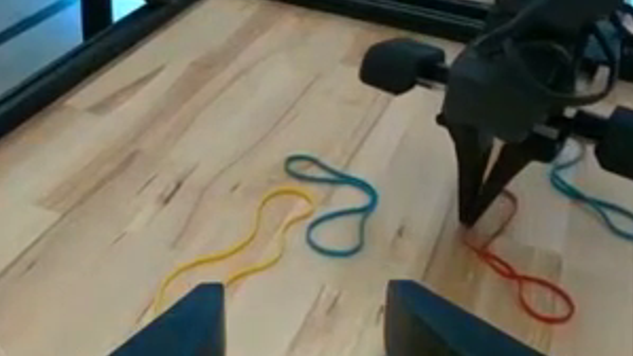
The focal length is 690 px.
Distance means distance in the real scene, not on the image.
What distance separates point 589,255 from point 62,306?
1.099 feet

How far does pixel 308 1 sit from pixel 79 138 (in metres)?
0.345

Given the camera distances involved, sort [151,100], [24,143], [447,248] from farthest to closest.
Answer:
1. [151,100]
2. [24,143]
3. [447,248]

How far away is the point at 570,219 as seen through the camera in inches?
19.56

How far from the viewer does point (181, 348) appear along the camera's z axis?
0.258ft

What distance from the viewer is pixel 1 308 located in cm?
36.7

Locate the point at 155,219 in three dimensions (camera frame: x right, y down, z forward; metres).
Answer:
(-0.107, 0.027, 0.444)

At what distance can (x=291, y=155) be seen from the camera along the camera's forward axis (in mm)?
523

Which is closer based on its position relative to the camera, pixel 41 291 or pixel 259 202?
pixel 41 291

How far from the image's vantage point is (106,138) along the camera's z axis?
0.514 meters

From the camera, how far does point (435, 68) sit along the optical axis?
447mm

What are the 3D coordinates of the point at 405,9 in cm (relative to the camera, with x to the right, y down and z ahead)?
(9.1, -17.6, 73.7)

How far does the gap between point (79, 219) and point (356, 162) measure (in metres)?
0.208

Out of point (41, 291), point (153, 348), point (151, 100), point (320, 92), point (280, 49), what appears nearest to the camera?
point (153, 348)

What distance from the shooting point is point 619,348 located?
1.319 ft

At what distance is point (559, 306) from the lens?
425 millimetres

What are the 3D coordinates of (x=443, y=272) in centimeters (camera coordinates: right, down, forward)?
(7.8, 5.9, 43.8)

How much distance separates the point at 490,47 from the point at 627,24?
1.607ft

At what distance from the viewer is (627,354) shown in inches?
15.74

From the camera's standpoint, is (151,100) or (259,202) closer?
(259,202)

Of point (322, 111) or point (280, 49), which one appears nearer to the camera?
point (322, 111)

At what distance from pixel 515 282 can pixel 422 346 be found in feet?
1.198

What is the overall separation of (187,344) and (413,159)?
0.466 m
